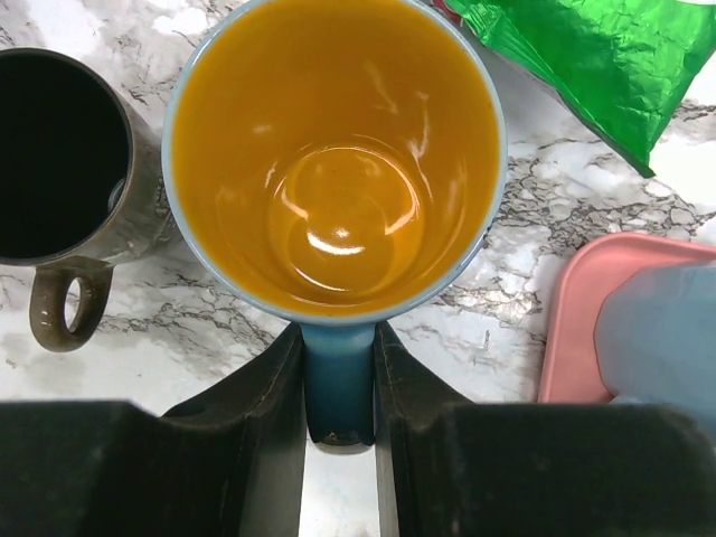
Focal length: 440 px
### Viewing this photo on a small screen that starts at the top and scrolls down, which of the dark brown mug at 85,207 or the blue glazed mug at 406,120 comes into view last?
The dark brown mug.

### Which edge of the image, left or right, should be trimmed inward to remove the blue glazed mug at 406,120 while keeping the dark brown mug at 85,207?
Right.

